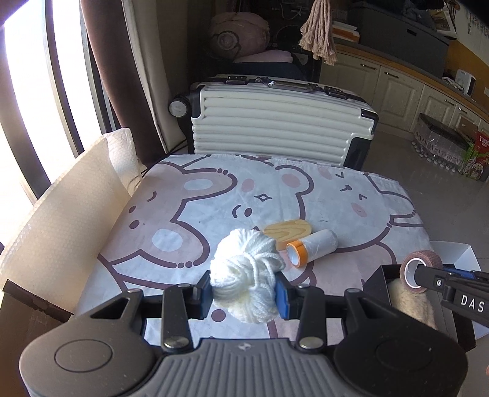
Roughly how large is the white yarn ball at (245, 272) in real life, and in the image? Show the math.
True size: about 6.0 cm
Opposite edges: (239, 320), (252, 229)
Apparent size = sqrt((252 - 239)^2 + (320 - 229)^2) = 92 px
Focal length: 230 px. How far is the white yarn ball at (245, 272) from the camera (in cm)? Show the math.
Distance from the camera = focal length * true size / apparent size = 230 * 6.0 / 92 = 15.0 cm
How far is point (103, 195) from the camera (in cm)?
42.9
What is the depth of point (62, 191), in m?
0.328
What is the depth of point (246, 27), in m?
0.548
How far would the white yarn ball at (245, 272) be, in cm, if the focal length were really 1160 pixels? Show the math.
Distance from the camera = focal length * true size / apparent size = 1160 * 6.0 / 92 = 75.7 cm
